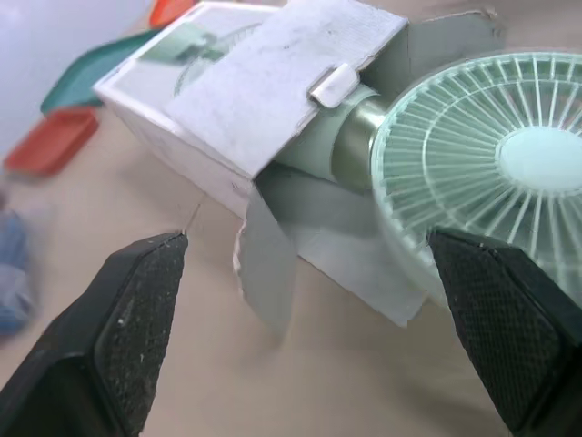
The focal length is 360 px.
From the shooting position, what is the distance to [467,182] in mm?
143

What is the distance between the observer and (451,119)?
16.1cm

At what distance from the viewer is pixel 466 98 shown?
164 millimetres

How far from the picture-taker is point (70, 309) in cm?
6.0

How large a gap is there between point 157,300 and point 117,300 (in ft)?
0.054

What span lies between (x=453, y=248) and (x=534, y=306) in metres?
0.028

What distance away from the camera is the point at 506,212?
13.2cm

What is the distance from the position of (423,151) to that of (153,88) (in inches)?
9.99

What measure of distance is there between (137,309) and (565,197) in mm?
142

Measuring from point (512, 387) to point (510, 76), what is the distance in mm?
147

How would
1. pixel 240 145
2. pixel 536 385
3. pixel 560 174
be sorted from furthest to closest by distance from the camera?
1. pixel 240 145
2. pixel 560 174
3. pixel 536 385

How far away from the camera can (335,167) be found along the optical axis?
0.231 meters

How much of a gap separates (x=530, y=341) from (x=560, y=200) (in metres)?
0.090

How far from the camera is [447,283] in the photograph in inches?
3.60

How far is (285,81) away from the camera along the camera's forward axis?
0.720 ft

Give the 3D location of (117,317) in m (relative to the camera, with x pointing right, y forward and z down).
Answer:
(-0.030, 0.060, 0.017)

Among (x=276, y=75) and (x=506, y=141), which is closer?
(x=506, y=141)

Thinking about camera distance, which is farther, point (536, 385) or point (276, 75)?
point (276, 75)

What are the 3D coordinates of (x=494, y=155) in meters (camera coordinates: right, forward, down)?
(0.082, 0.146, -0.024)

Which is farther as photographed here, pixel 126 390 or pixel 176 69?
pixel 176 69

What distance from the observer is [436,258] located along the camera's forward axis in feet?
0.322

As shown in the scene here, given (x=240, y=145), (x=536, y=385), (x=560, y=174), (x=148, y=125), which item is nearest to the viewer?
(x=536, y=385)

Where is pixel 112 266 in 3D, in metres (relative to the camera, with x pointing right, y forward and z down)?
(-0.035, 0.070, 0.010)
